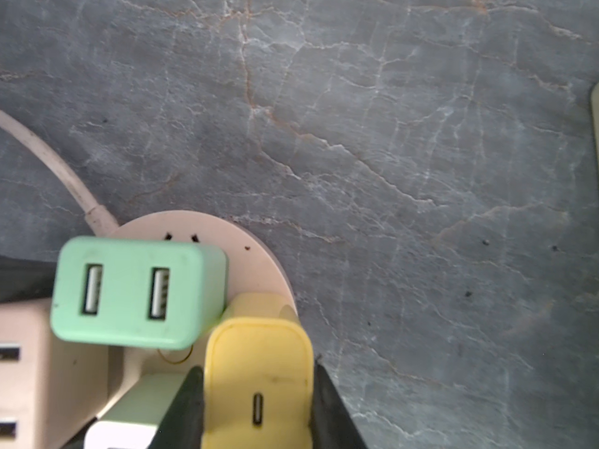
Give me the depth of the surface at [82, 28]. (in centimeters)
about 15.4 cm
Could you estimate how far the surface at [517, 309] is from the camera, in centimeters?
about 16.4 cm
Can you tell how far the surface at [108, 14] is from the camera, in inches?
about 6.1 in
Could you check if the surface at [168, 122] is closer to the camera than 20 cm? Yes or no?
yes
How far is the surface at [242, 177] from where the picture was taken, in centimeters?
about 15.7 cm
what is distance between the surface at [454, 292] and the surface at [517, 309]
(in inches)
about 1.1 in
